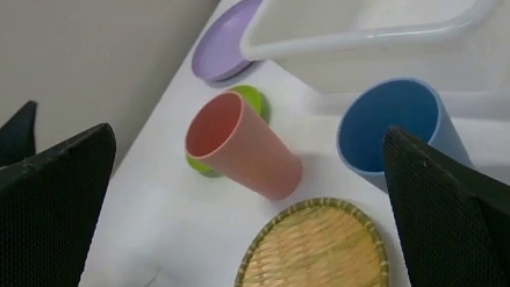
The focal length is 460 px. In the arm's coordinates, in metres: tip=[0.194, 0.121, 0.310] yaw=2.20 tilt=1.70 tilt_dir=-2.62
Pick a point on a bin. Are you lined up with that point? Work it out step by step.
Bin: pixel (383, 40)
Where the gripper would land if lowered straight down: below the picture
Error right in the picture ≈ 0.006 m
Error up in the picture ≈ 0.231 m
Picture right, in the arm's axes = (cos(yaw), sin(yaw)) = (cos(2.20), sin(2.20)) = (-0.589, 0.808)
Picture up, in the arm's axes = (-sin(yaw), cos(yaw)) = (-0.808, -0.589)
Move = error right × picture right + error up × picture up = 0.006 × (-0.589, 0.808) + 0.231 × (-0.808, -0.589) = (-0.190, -0.131) m
Target = tip + move = (0.194, 0.121) + (-0.190, -0.131) = (0.004, -0.010) m
Distance to move = √((-0.190)² + (-0.131)²) = 0.231 m
Lined up (within 0.02 m)? 0.231 ≥ 0.02, so no
